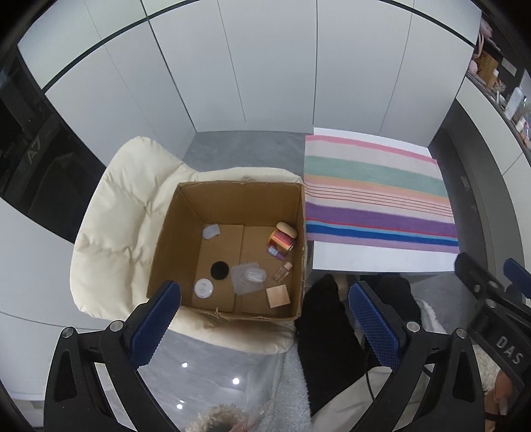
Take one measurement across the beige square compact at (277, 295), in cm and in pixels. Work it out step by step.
True span ≈ 5.2 cm
Edge pixels: (275, 286), (280, 306)
Span in pixels = √((280 - 275)² + (306 - 286)²) = 21 px
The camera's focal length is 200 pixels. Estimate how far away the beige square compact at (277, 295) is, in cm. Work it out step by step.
Depth = focal length × true span / span in pixels = 200 × 5.2 / 21 = 49.5 cm
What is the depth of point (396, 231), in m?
0.526
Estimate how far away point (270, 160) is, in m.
1.255
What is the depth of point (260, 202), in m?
0.499
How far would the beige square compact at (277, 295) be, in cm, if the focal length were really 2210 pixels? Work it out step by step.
Depth = focal length × true span / span in pixels = 2210 × 5.2 / 21 = 547.2 cm
